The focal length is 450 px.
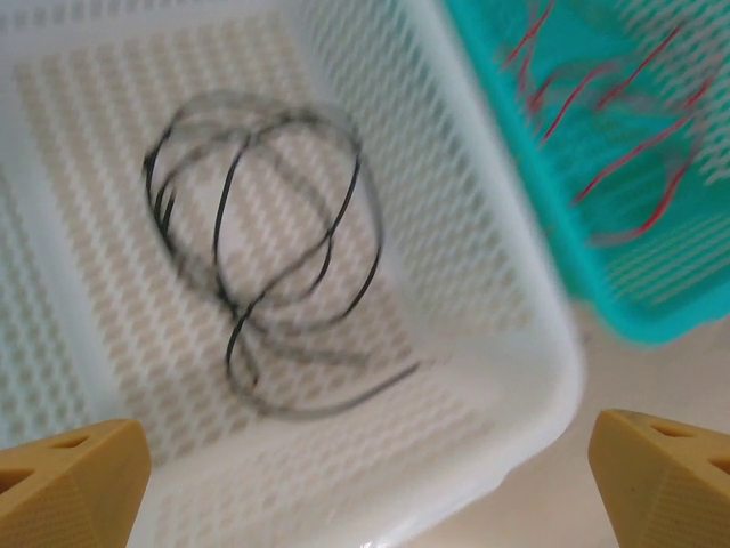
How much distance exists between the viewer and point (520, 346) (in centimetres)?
22.6

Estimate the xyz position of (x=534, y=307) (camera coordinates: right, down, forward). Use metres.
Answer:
(0.084, 0.018, 0.215)

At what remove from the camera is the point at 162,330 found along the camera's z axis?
0.855ft

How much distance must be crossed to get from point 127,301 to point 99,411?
0.06m

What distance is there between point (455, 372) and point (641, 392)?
0.18 m

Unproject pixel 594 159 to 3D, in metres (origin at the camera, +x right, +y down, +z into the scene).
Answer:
(0.190, -0.090, 0.357)

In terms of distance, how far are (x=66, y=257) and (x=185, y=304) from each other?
0.07 metres

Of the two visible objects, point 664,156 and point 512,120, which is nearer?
point 512,120

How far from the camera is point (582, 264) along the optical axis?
218 mm

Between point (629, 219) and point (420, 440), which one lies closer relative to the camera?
point (420, 440)

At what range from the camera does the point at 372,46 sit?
0.26 m

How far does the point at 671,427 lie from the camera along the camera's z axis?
0.08m

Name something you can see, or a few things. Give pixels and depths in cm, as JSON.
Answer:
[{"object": "white basket", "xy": [548, 377], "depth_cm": 21.1}]

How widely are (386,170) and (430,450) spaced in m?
0.16

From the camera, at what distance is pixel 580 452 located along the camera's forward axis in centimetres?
31.6

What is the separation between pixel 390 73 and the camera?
25.2 cm

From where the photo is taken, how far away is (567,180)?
347 millimetres

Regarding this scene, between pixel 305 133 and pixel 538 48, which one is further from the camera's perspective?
pixel 538 48
